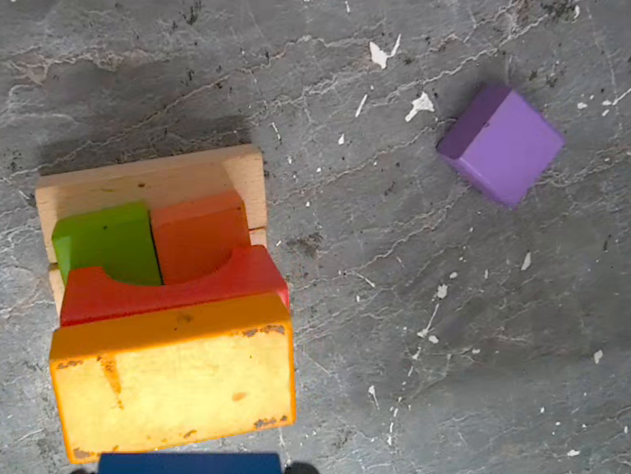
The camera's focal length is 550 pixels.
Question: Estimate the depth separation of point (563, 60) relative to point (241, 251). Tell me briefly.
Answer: 6 cm more distance.

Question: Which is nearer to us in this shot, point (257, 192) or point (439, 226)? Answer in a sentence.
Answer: Point (257, 192) is in front.

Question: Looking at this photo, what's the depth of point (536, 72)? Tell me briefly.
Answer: Roughly 22 cm.

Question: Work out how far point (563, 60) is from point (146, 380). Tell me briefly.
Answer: Straight line: 19 cm.

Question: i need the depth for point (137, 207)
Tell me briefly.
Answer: About 17 cm from the camera.

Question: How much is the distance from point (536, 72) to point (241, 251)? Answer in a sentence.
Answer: It comes to 13 cm.

